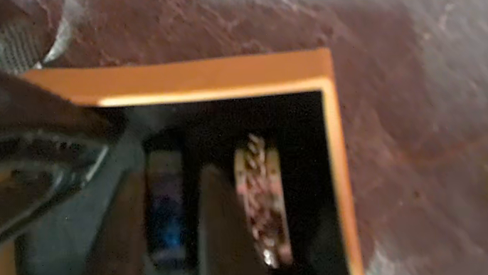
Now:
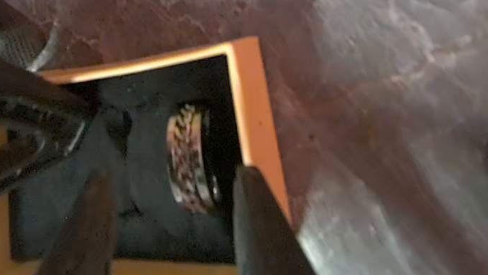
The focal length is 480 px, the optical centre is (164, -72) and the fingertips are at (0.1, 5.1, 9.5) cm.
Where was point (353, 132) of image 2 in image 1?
[471, 191]
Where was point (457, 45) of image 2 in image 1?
out of view
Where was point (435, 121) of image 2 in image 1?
out of view
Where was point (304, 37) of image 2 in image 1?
[411, 75]
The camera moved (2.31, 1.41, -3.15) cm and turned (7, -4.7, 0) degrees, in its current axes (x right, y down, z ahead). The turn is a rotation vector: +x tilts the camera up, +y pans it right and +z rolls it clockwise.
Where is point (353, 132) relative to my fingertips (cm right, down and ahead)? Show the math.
Same point in image 1: (471, 191)
Lens distortion: small
Corrected for the turn = (471, 191) rotated by (-7, 4.7, 0) degrees = (559, 293)
Parallax in x = 559 − 353 = 206 px
Pixels from centre = 559 − 164 = 395 px
Depth = (focal length × move right − pixels from centre × move ahead) ÷ parallax = (480 × 2.31 − 395 × (-3.15)) ÷ 206 = (1108.8 − (-1244.25)) ÷ 206 = 2353.05 ÷ 206 = 11.4 cm
Right of the camera ≈ 4.5 cm
Down from the camera ≈ 4.5 cm
Offset = (right, down, depth) − fingertips = (4.5, 4.5, 11.4) − (0.1, 5.1, 9.5) = (4.4, -0.6, 1.9) cm
Is that point where the fingertips would close? no
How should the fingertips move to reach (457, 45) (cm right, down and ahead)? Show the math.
Same point in image 1: out of view, so can't triangulate
Depth ≈ 10.8 cm
Right of the camera = (x − centre x) × depth ÷ focal length = (457 − 164) × 10.8 ÷ 480 = 6.6 cm
Down from the camera = (y − centre y) × depth ÷ focal length = (45 − (-72)) × 10.8 ÷ 480 = 2.6 cm
Offset = (right, down, depth) − fingertips = (6.6, 2.6, 10.8) − (0.1, 5.1, 9.5) = (6.5, -2.5, 1.3) cm
Is that point where the fingertips would close? no
